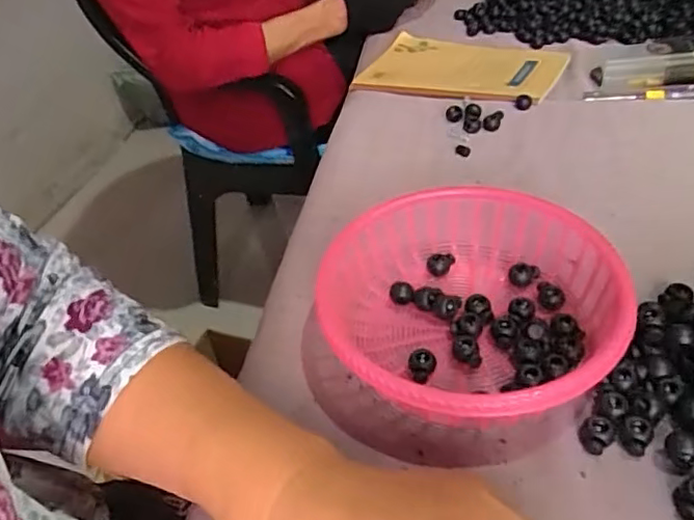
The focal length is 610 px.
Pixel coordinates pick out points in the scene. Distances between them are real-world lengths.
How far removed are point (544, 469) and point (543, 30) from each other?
1.989ft

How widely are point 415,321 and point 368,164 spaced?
0.210m

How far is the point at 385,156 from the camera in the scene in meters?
0.563

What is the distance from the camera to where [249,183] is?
1.026 meters

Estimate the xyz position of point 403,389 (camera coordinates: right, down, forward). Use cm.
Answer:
(2.7, 6.2, 29.8)

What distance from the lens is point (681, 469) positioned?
0.304 meters

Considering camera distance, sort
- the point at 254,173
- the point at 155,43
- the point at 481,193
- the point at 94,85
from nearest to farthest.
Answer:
the point at 481,193, the point at 155,43, the point at 254,173, the point at 94,85

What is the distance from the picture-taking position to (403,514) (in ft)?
0.723

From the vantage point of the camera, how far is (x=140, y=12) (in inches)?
29.49

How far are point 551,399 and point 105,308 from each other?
0.739ft

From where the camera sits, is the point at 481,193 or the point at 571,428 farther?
the point at 481,193

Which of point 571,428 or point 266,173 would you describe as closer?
point 571,428

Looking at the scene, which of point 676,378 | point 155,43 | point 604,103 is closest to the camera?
point 676,378

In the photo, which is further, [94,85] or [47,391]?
[94,85]

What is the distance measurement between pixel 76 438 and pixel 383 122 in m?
0.423

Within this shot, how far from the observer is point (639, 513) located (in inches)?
11.55

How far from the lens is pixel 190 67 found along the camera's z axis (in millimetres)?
773

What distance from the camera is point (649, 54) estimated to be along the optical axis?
2.034 ft

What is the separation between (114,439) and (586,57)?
61.4 centimetres

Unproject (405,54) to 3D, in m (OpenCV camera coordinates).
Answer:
(0.073, -0.256, 0.744)

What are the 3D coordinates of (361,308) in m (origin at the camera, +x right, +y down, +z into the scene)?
(0.009, 0.032, 0.405)

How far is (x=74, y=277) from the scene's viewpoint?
0.329 m

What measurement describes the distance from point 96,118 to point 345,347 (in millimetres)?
1728
